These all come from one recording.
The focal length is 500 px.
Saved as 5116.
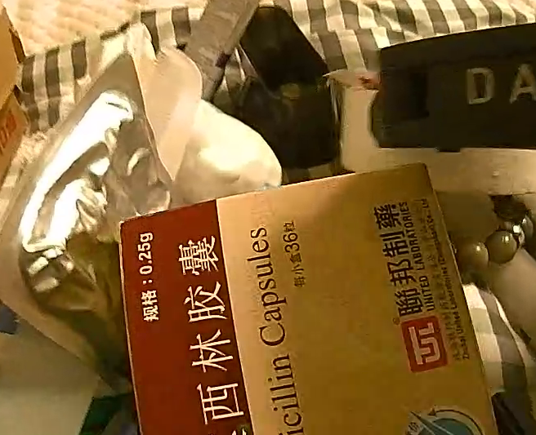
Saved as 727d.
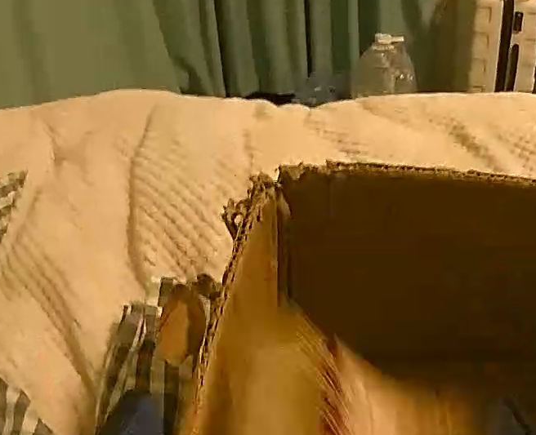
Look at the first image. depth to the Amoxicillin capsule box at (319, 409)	90 mm
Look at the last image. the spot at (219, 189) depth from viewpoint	435 mm
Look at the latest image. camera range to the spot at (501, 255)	252 mm
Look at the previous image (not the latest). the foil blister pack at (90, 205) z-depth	121 mm
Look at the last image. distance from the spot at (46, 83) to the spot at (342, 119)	824 mm
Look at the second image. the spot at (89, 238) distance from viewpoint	415 mm
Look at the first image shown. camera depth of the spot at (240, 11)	216 mm
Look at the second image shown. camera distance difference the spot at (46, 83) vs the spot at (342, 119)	530 mm
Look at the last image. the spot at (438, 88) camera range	2101 mm
